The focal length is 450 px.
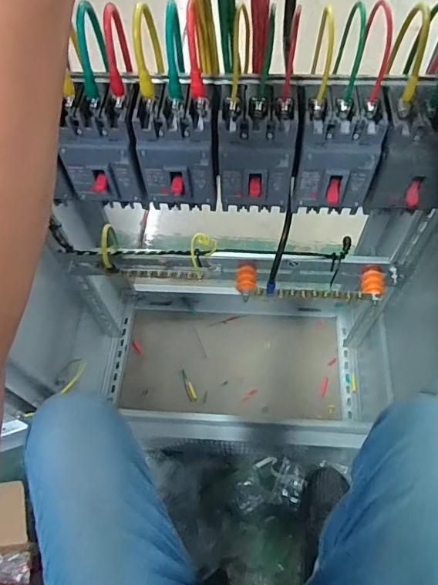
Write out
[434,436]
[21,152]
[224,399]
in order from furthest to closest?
[224,399] > [434,436] > [21,152]

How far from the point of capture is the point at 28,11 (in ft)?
0.573

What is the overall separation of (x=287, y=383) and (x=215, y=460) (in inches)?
9.82

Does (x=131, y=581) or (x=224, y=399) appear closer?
(x=131, y=581)

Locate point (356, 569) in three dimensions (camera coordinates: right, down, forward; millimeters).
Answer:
(167, 335, 545)

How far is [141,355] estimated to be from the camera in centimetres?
111.1

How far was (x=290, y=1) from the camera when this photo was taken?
37.6cm

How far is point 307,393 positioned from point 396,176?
2.291ft

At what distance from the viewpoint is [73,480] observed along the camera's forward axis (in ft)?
1.861

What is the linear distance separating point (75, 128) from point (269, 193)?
206mm

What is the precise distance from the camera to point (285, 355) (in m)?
1.093

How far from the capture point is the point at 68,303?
0.837 metres

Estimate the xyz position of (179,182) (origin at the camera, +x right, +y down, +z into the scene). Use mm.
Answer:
(-42, -116, 474)

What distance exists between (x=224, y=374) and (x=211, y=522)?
32.1 centimetres

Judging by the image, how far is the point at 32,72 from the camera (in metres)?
0.187

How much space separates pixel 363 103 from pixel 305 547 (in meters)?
0.798

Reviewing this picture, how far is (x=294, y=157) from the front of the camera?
44.6 cm

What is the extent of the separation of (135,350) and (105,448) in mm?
536

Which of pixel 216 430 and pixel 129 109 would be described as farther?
pixel 216 430

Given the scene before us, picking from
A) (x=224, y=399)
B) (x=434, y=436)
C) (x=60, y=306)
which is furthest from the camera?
(x=224, y=399)

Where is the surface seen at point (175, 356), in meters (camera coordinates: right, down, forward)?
(-0.107, 0.158, 1.107)

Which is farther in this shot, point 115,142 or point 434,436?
point 434,436

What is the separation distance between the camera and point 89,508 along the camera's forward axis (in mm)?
557
